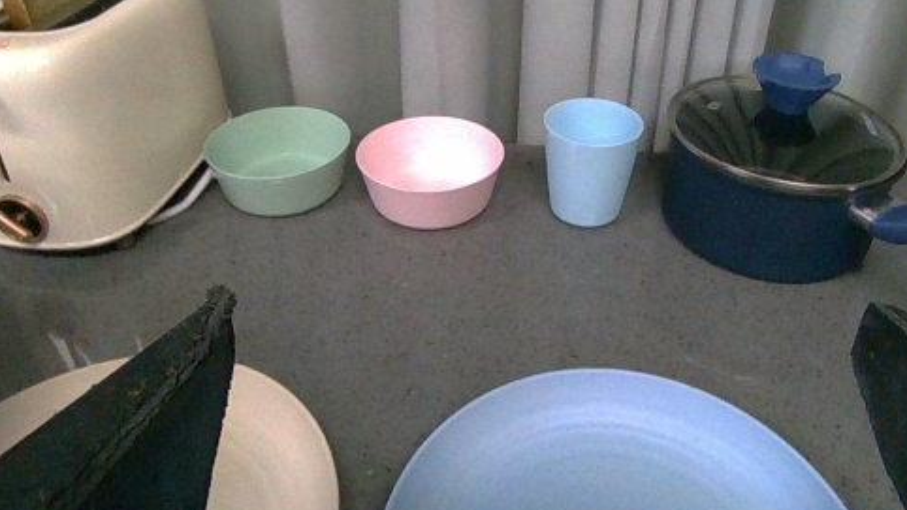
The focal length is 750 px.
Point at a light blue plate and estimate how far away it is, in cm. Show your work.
Location: (578, 484)
Edges: (397, 483), (825, 483)
Apparent size = 825 - 397 = 428 px
True size ≈ 20.7 cm
Distance from the camera = focal length · true size / apparent size = 750 · 20.7 / 428 = 36.3 cm
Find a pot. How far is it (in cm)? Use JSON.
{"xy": [783, 174], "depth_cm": 49.2}
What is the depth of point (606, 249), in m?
0.56
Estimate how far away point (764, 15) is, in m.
0.60
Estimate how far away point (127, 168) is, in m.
0.53
